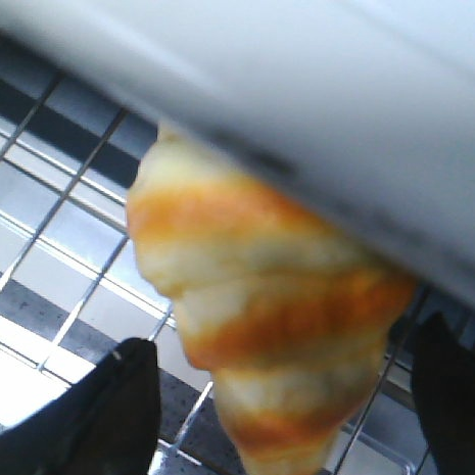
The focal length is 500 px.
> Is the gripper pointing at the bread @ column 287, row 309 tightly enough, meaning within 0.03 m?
yes
